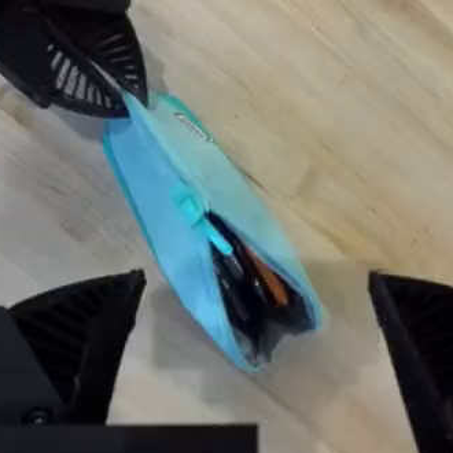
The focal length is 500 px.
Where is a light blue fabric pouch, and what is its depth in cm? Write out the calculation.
Location: (183, 183)
Opposite edges: (129, 112), (280, 339)
Span in the image = √((280 - 129)² + (339 - 112)²) = 273 px
Real span ≈ 20.3 cm
Distance = focal length · real span / span in the image = 500 · 20.3 / 273 = 37.2 cm
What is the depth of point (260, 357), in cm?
37.9
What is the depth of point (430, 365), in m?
0.131
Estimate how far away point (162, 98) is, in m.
0.406
